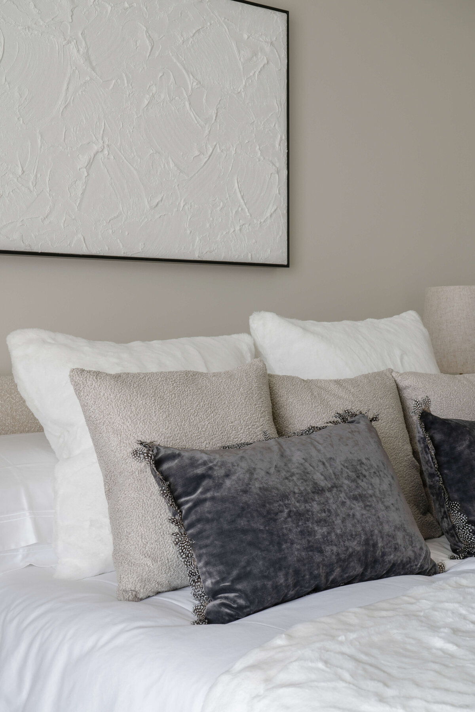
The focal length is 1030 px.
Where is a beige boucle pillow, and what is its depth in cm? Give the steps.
Location: (170, 427)
Opposite edges: (116, 596), (194, 372)
Size in the image = sqrt((194 - 116)^2 + (596 - 372)^2) = 237 px
Physical size ≈ 50.8 cm
Distance = focal length * physical size / size in the image = 1030 * 50.8 / 237 = 220.8 cm
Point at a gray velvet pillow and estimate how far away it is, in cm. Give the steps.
Location: (285, 517)
Opposite edges: (172, 519), (409, 513)
Size in the image = sqrt((409 - 172)^2 + (519 - 513)^2) = 237 px
Physical size ≈ 47.6 cm
Distance = focal length * physical size / size in the image = 1030 * 47.6 / 237 = 206.9 cm
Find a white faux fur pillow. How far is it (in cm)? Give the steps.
Location: (71, 427)
Opposite edges: (56, 574), (127, 344)
Size in the image = sqrt((127 - 56)^2 + (574 - 344)^2) = 241 px
Physical size ≈ 57.0 cm
Distance = focal length * physical size / size in the image = 1030 * 57.0 / 241 = 243.6 cm
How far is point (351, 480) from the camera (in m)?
2.17
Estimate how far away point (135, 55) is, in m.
3.07
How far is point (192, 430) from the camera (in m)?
2.23
